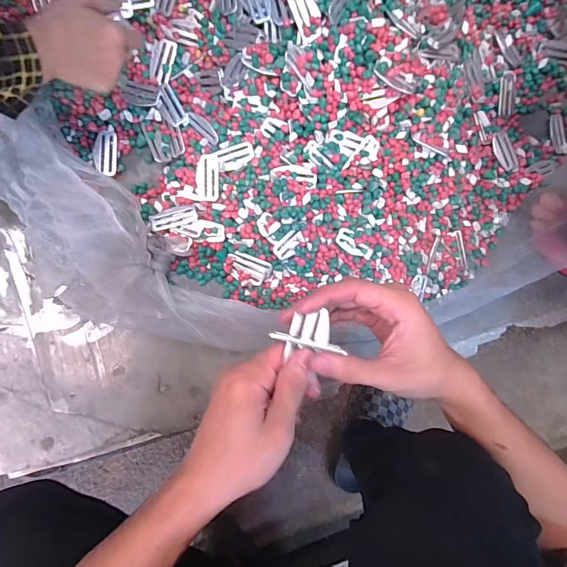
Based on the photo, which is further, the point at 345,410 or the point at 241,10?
the point at 345,410

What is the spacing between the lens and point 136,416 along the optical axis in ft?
1.67

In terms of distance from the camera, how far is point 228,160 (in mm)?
508

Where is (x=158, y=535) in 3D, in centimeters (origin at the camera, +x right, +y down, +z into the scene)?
(-7.9, 15.9, 24.3)

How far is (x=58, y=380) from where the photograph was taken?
1.674ft

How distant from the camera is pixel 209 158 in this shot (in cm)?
51.1

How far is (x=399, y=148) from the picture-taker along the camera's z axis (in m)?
0.51

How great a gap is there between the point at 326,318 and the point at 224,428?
104 mm

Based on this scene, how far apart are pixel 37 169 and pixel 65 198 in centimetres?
4.1

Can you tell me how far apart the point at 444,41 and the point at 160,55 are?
1.283ft

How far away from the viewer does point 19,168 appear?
426 millimetres

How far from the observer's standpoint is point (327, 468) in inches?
28.21

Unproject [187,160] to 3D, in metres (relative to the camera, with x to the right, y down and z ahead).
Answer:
(-0.130, -0.167, 0.522)

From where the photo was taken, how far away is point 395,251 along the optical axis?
1.742ft

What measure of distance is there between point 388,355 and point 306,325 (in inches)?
2.47

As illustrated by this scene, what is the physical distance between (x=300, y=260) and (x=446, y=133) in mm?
259

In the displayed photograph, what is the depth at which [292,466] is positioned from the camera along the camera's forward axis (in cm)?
71.4

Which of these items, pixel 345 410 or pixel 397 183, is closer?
pixel 397 183

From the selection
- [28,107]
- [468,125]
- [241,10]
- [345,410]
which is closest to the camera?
[28,107]

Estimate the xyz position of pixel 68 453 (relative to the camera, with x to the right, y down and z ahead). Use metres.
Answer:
(-0.283, 0.224, 0.505)

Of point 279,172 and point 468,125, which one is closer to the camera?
point 279,172

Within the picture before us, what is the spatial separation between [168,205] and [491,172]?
47.6cm

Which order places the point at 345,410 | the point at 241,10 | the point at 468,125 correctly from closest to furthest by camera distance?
the point at 241,10 < the point at 468,125 < the point at 345,410
